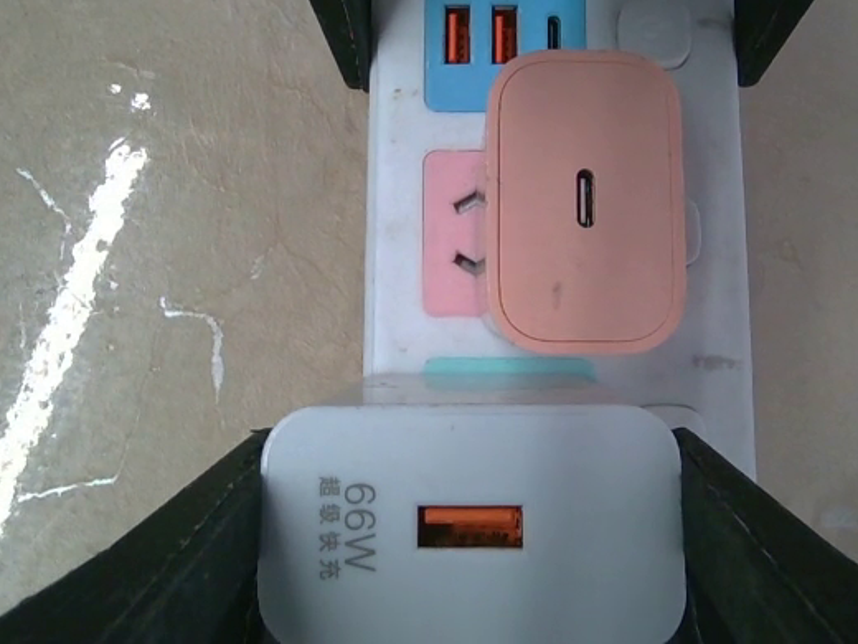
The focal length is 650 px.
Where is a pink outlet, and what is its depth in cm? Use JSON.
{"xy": [451, 238], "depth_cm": 13.0}
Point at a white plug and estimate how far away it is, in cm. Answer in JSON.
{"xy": [469, 514], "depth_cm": 7.9}
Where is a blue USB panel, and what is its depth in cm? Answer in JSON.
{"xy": [502, 33], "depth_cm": 13.6}
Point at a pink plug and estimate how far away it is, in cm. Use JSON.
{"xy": [584, 200], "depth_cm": 9.2}
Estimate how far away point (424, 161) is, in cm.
13.2
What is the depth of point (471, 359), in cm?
12.8
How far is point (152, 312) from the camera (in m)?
0.177
